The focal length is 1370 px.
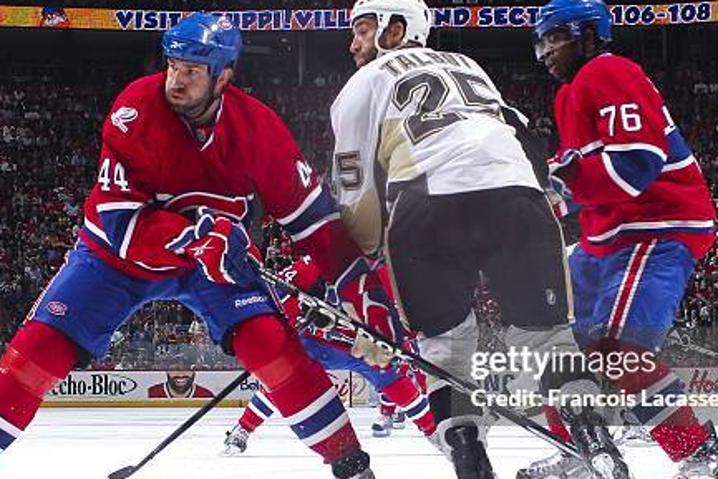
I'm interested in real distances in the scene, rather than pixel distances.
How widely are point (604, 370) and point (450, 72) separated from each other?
908mm

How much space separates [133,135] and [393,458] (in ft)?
9.96

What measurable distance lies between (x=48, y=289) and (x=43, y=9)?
18030 millimetres

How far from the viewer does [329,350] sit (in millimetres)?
6371

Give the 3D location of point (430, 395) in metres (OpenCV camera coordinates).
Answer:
(0.19, 0.41, 3.56)

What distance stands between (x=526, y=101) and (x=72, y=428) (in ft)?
43.2

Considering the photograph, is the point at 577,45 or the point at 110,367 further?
the point at 110,367

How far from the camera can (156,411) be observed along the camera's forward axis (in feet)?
41.5

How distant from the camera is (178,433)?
14.3 ft

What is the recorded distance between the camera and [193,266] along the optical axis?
3.77 m

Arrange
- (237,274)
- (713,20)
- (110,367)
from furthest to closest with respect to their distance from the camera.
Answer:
(713,20) > (110,367) > (237,274)

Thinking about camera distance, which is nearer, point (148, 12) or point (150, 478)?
point (150, 478)

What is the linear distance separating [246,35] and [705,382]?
16301 millimetres

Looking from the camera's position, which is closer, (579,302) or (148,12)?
(579,302)

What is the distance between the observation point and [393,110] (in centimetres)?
361

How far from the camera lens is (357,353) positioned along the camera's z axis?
377cm

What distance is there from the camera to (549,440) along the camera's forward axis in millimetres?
3682

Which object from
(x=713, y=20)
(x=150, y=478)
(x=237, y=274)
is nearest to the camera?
(x=237, y=274)

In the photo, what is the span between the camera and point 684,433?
3.67m

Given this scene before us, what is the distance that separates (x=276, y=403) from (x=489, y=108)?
976 mm

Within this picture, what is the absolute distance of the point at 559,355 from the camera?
356cm

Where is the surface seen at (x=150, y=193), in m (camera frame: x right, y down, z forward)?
(-0.56, -0.12, 3.67)

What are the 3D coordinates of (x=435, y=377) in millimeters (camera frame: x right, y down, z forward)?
(197, 356, 3543)
